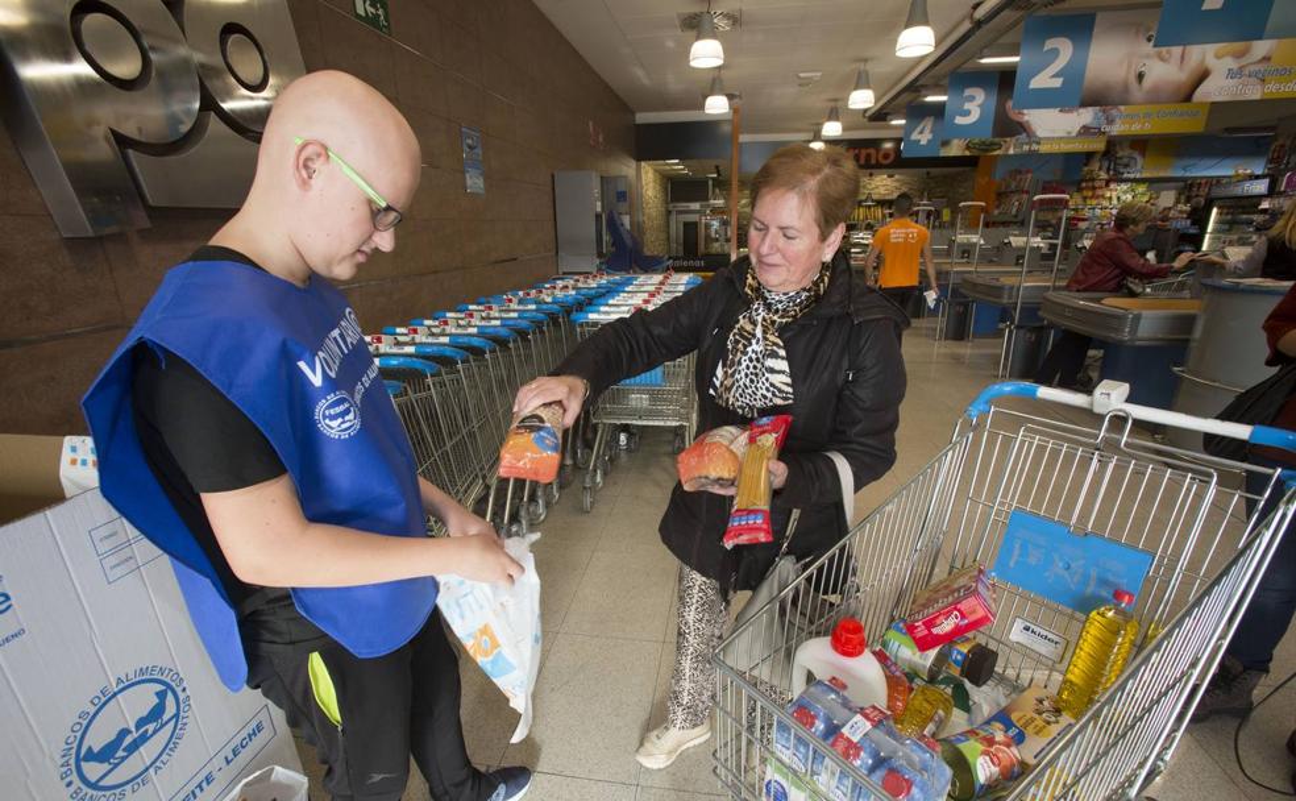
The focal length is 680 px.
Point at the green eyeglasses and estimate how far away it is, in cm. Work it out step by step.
Position in the image: (381, 206)
Edge pixels: (300, 137), (397, 224)
Size in pixels = √((397 − 300)² + (224 − 137)²) = 130 px
True size ≈ 17.7 cm
Distance = focal length × true size ÷ size in pixels = 680 × 17.7 ÷ 130 = 92.6 cm
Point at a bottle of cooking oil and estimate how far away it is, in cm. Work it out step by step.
Position in the image: (1099, 654)
Edge pixels: (1068, 714), (1129, 593)
Size in pixels = √((1129 − 1068)² + (714 − 593)²) = 136 px
True size ≈ 22.7 cm
Distance = focal length × true size ÷ size in pixels = 680 × 22.7 ÷ 136 = 113.5 cm
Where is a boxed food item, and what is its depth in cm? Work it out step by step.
Position in the image: (951, 607)
Edge pixels: (910, 636), (989, 581)
Size in pixels = √((989 − 910)² + (636 − 581)²) = 96 px
True size ≈ 16.7 cm
Distance = focal length × true size ÷ size in pixels = 680 × 16.7 ÷ 96 = 118.3 cm
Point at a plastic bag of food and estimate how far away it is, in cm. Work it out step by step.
Position in the image: (499, 626)
Edge pixels: (505, 542), (520, 739)
Size in pixels = √((520 − 505)² + (739 − 542)²) = 198 px
True size ≈ 36.2 cm
Distance = focal length × true size ÷ size in pixels = 680 × 36.2 ÷ 198 = 124.3 cm
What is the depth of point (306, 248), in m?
0.919
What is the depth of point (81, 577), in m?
1.107
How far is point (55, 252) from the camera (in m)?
1.607
